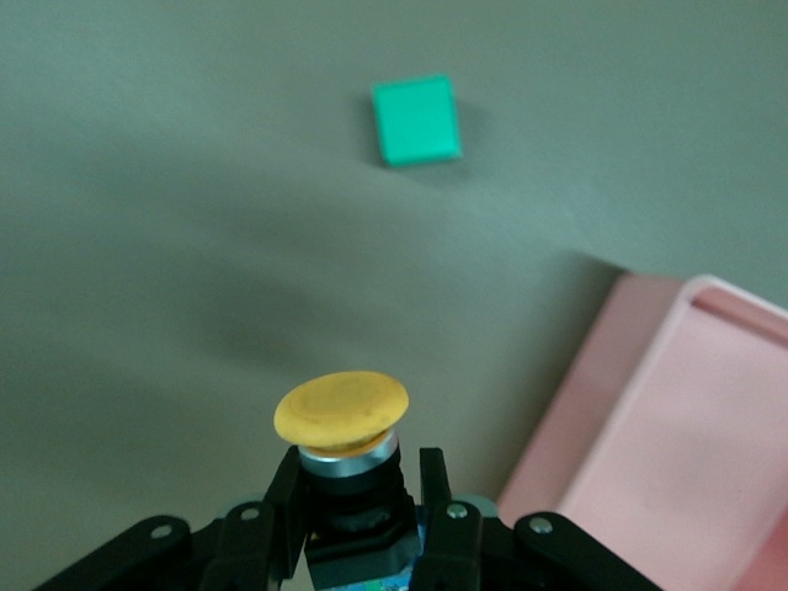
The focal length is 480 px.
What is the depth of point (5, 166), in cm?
35.9
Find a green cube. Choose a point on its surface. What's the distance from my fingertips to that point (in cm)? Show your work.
Where the fingertips would meet: at (365, 471), depth ≈ 16.4 cm
Green cube: at (414, 110), depth ≈ 29.9 cm
Ahead = object depth − fingertip depth = 29.9 − 16.4 = 13.5 cm
Right of the fingertips ≈ 2.2 cm
Down from the fingertips ≈ -17.8 cm
Distance = √(ahead² + right² + down²) = √(13.5² + 2.2² + (-17.8)²) = 22.4 cm
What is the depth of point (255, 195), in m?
0.360
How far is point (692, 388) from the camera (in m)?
0.384
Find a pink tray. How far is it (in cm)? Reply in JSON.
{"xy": [658, 448], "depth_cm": 39.6}
